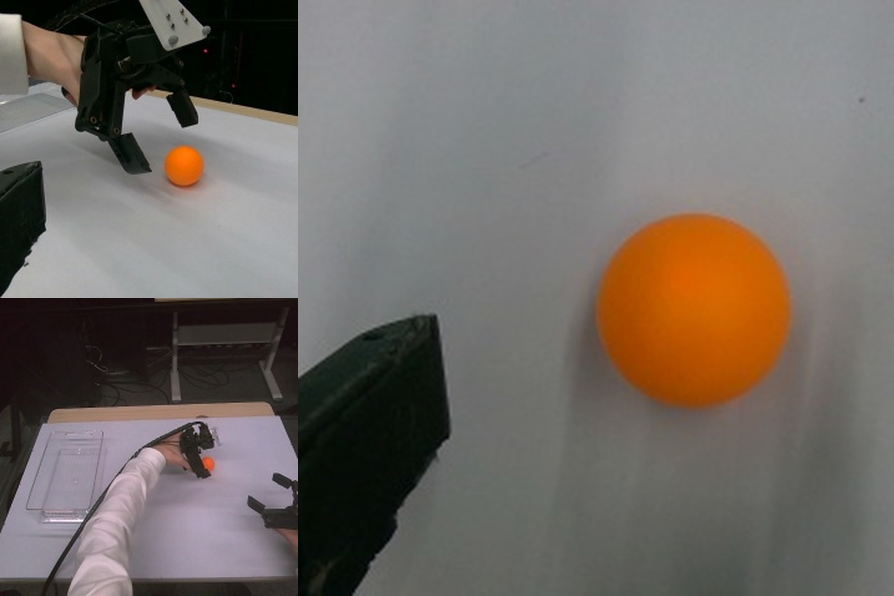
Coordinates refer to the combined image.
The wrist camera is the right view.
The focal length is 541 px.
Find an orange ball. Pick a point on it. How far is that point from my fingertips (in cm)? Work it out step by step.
Where the fingertips would meet: at (706, 333), depth ≈ 11.4 cm
Orange ball: at (694, 309), depth ≈ 10.1 cm
Ahead = object depth − fingertip depth = 10.1 − 11.4 = -1.3 cm
Right of the fingertips ≈ -0.3 cm
Down from the fingertips ≈ -0.5 cm
Distance = √(ahead² + right² + down²) = √((-1.3)² + (-0.3)² + (-0.5)²) = 1.4 cm
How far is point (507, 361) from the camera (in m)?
0.14
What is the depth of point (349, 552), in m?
0.06
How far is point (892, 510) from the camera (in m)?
0.13
